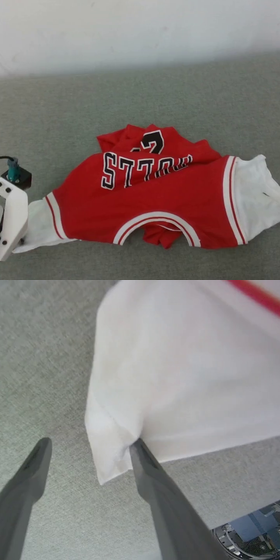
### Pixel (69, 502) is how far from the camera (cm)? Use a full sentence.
The range from the camera to pixel (69, 502) is 12.4 centimeters.

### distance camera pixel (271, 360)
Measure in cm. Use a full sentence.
The photo places pixel (271, 360) at a depth of 10.3 centimeters.

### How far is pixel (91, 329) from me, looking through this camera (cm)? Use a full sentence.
The estimated depth of pixel (91, 329) from the camera is 8.1 centimeters.

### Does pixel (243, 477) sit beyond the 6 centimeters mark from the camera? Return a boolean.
true

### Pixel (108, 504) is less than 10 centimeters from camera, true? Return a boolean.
false

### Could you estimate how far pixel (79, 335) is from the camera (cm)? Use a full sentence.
The depth of pixel (79, 335) is 8.1 centimeters.

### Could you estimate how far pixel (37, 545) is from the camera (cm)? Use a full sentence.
Pixel (37, 545) is at a depth of 14.1 centimeters.

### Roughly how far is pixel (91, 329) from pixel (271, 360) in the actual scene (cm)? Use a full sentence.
Measured in 3D, the distance from pixel (91, 329) to pixel (271, 360) is 8.6 centimeters.

